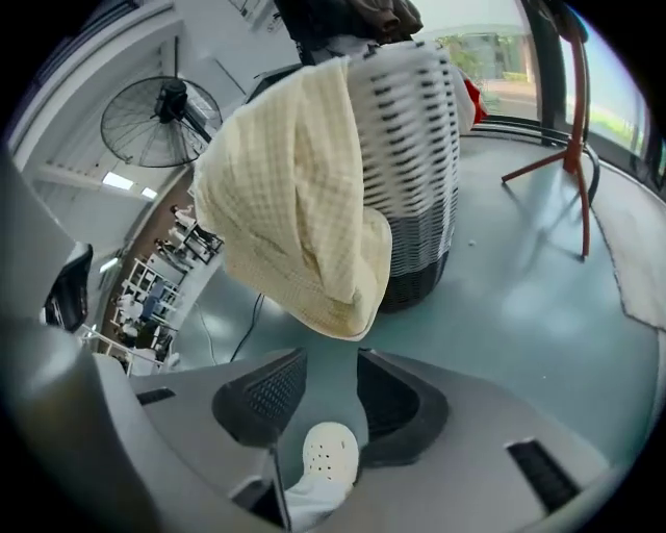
Which is farther away in this picture, point (223, 349) or point (455, 305)?

point (223, 349)

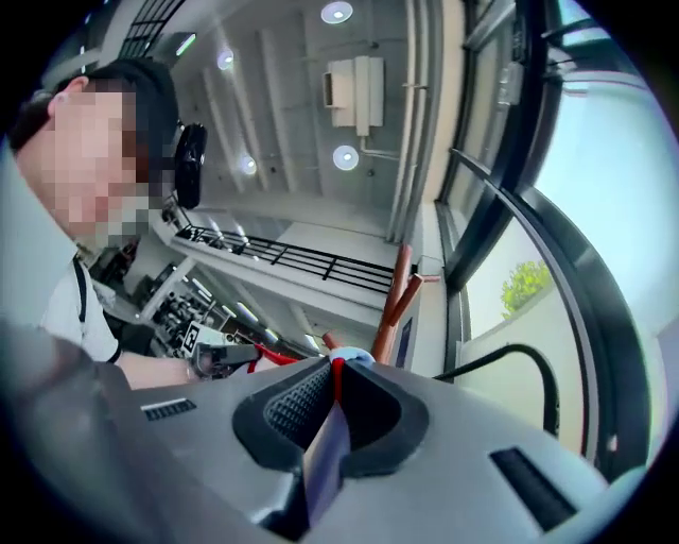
Which is farther away in this picture, point (299, 287) or point (353, 270)?

point (353, 270)

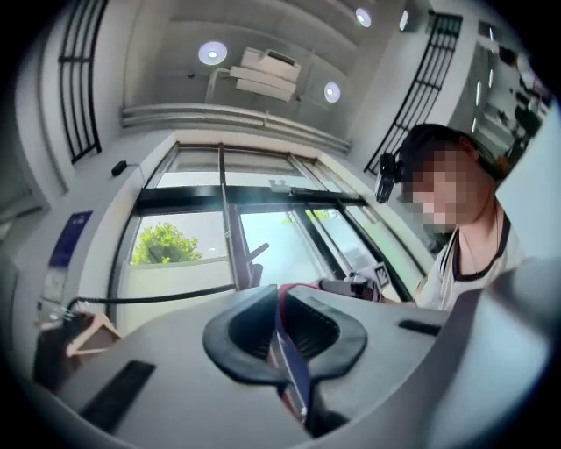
Which is farther away in this picture, point (323, 180) or point (314, 235)?

point (323, 180)

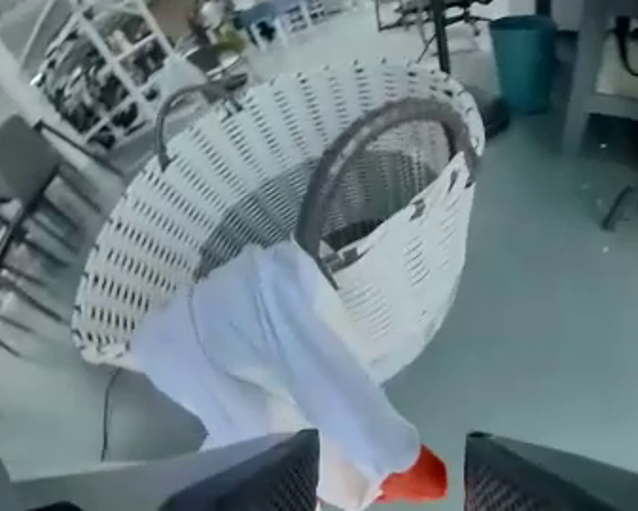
Which is farther away in this picture, point (542, 76) or point (548, 379)?

point (542, 76)

